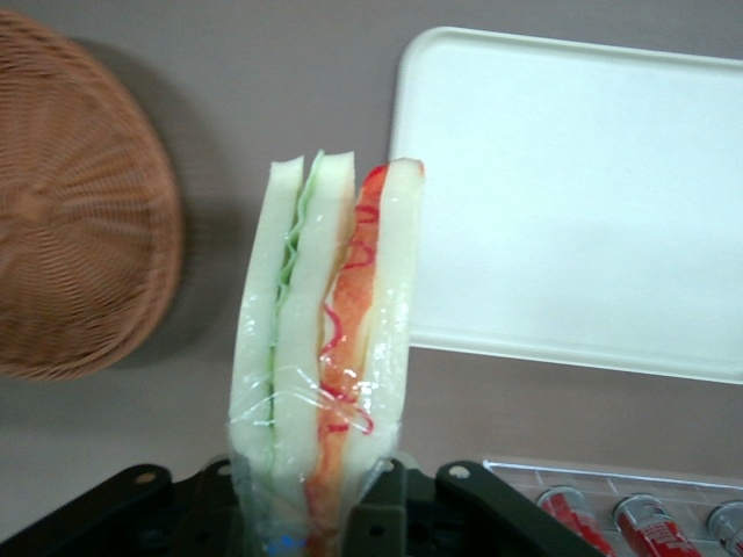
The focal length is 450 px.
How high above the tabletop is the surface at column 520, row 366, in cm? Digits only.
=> 0
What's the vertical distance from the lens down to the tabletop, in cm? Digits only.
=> 40
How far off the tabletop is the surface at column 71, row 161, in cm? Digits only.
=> 2
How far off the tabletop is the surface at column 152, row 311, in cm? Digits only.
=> 6
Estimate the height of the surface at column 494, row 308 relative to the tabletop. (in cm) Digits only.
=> 0
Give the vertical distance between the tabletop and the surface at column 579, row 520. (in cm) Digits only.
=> 4
